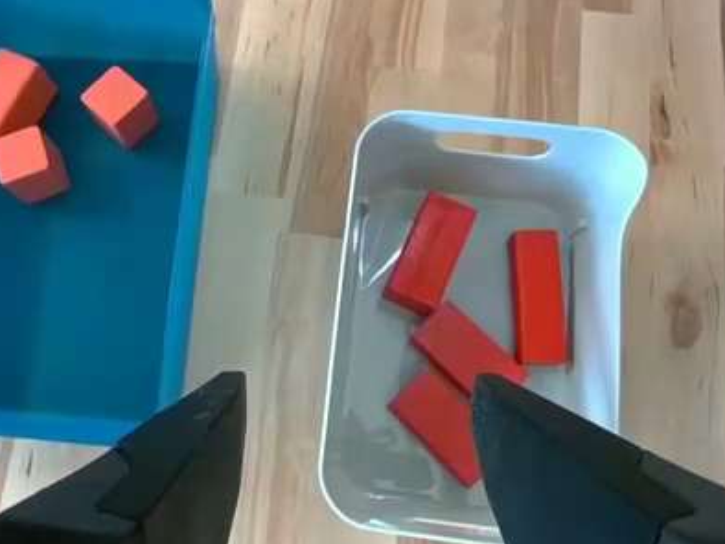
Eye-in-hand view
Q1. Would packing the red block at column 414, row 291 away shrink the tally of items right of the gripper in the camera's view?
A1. yes

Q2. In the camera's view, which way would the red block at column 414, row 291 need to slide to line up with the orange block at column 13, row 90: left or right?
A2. left

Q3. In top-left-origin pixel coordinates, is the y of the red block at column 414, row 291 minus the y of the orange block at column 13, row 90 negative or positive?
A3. positive

